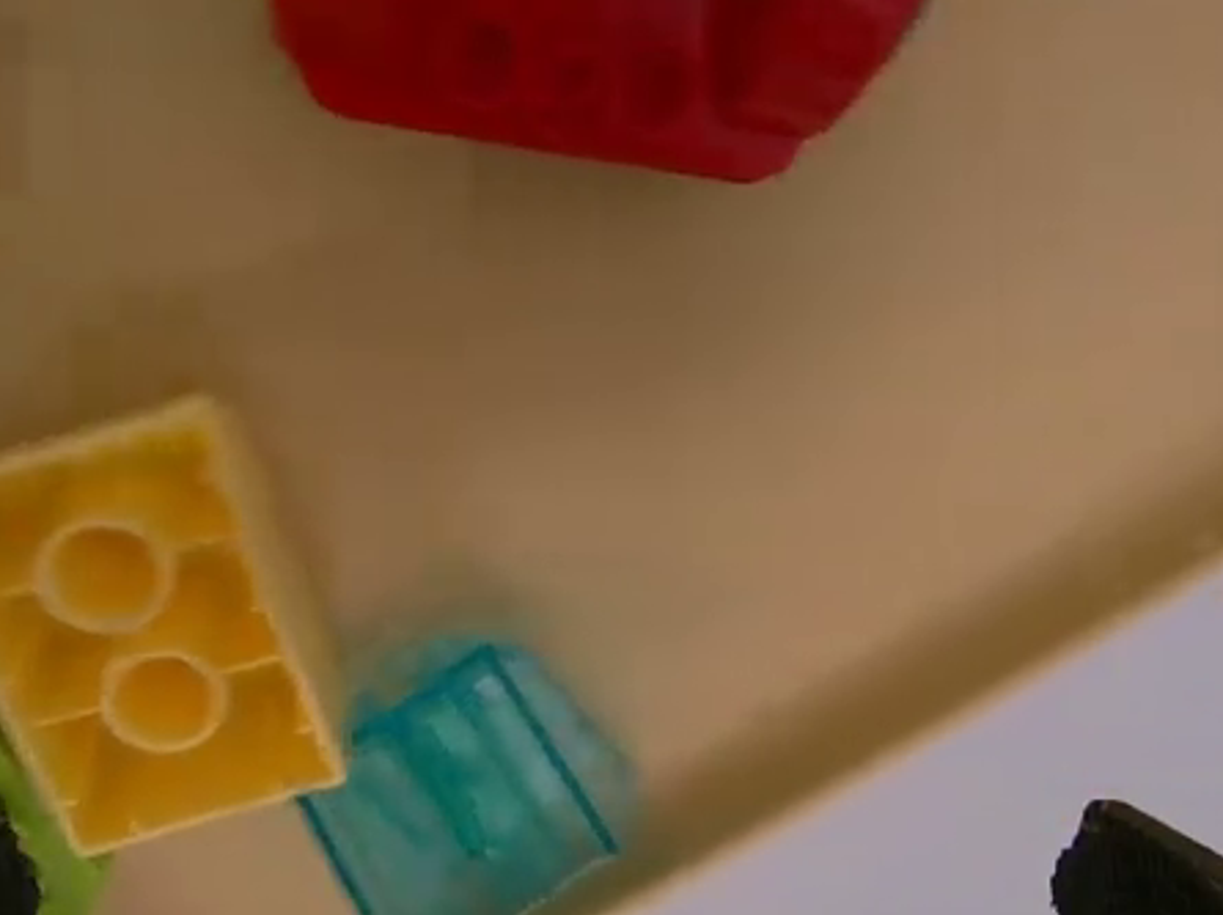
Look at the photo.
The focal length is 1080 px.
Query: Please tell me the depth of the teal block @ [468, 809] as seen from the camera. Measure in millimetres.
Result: 133
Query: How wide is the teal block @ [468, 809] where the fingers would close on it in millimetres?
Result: 37
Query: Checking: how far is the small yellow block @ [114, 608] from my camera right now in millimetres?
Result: 112
